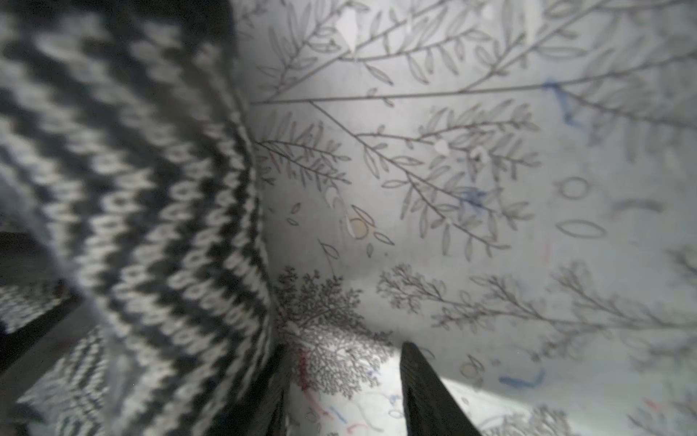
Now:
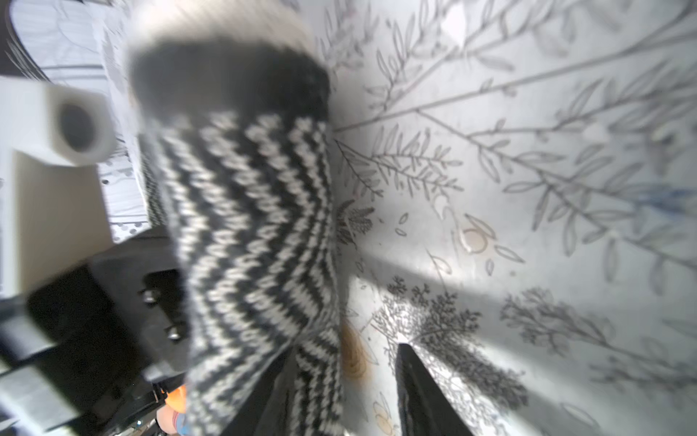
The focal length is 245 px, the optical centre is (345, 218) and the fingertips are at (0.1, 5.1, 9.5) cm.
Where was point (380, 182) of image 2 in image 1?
[272, 170]
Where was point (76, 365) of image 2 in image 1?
out of view
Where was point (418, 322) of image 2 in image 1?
[307, 307]
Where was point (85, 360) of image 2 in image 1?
out of view
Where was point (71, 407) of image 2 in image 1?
out of view
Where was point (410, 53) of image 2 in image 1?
[305, 42]
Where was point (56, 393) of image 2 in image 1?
out of view
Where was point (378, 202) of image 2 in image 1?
[268, 190]
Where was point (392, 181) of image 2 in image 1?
[284, 169]
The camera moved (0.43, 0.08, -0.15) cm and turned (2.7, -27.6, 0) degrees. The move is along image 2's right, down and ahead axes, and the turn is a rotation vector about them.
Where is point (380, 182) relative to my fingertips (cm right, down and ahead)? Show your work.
Same point in image 1: (272, 170)
Lens distortion: small, but non-square pixels can throw off triangulation
Depth ≈ 9.5 cm
Right of the camera = (x - centre x) * depth / focal length = (380 - 345) * 9.5 / 245 = 1.4 cm
Down from the camera = (y - centre y) * depth / focal length = (182 - 218) * 9.5 / 245 = -1.4 cm
Offset = (right, down, depth) - fingertips = (1.4, -1.4, 9.5) - (0.1, 5.1, 9.5) = (1.3, -6.5, 0.0) cm
Would closing now pinch that exact spot? no
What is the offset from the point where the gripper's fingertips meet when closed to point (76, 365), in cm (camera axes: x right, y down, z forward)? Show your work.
Same point in image 1: out of view, so can't triangulate
Depth ≈ 10.2 cm
Right of the camera ≈ -11.2 cm
Down from the camera ≈ 5.8 cm
Offset = (right, down, depth) - fingertips = (-11.2, 5.8, 10.2) - (0.1, 5.1, 9.5) = (-11.3, 0.7, 0.7) cm
Would closing now pinch that exact spot? no
